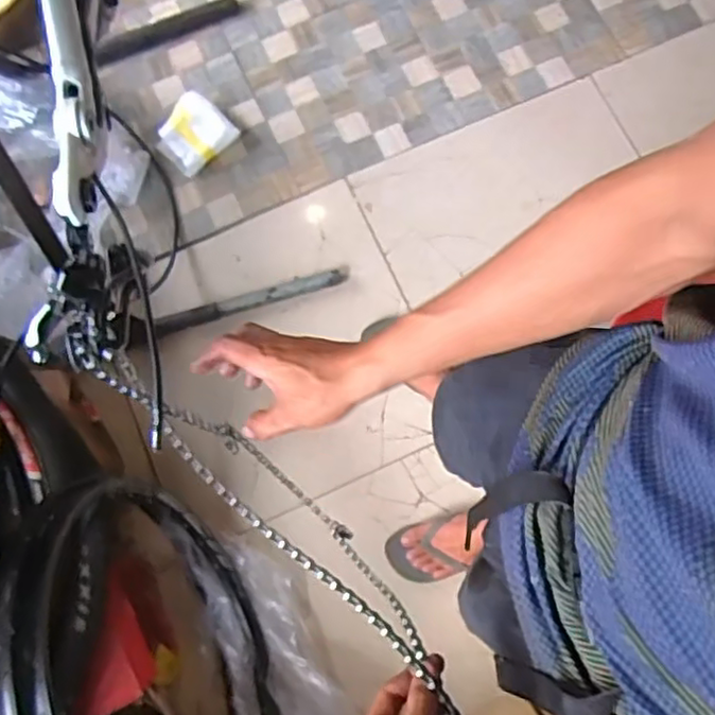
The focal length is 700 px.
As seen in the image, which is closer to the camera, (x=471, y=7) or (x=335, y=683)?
(x=335, y=683)

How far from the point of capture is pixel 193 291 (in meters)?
1.45

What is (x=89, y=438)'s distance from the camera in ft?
3.80

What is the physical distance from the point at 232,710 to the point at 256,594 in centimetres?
19.2

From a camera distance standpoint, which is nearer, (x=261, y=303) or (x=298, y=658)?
(x=298, y=658)

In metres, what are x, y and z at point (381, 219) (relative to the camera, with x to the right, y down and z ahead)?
(0.051, -0.295, 1.485)

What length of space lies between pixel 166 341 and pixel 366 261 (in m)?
0.45

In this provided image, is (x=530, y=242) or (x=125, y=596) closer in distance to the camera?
(x=530, y=242)

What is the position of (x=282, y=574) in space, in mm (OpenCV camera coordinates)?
(-140, 405, 1304)

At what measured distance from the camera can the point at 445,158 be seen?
1507 mm

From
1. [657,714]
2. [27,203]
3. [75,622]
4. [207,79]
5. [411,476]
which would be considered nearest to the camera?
[657,714]

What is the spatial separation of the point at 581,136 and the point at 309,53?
24.69 inches

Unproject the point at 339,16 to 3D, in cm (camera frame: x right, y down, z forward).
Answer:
(-4.0, -77.5, 158.1)

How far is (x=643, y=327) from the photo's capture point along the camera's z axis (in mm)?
501

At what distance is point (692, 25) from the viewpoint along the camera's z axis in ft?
5.16

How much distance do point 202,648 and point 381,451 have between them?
0.49 metres

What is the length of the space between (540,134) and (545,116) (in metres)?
0.05

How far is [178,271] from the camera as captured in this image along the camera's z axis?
4.767 feet

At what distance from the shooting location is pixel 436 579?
129.7cm

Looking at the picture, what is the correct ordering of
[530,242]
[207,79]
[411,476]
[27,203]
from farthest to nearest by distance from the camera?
1. [207,79]
2. [411,476]
3. [27,203]
4. [530,242]

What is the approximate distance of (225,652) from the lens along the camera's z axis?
125.6cm

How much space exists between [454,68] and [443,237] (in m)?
0.40

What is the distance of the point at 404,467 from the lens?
4.464ft
